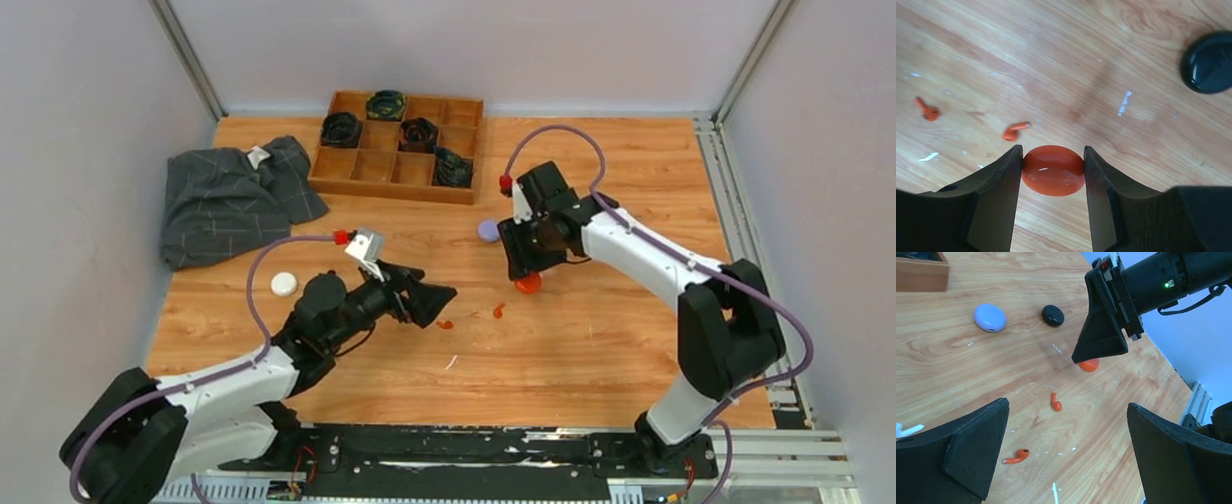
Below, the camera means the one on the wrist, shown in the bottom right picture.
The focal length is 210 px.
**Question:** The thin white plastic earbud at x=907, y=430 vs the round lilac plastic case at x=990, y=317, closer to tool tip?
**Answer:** The thin white plastic earbud is the nearer one.

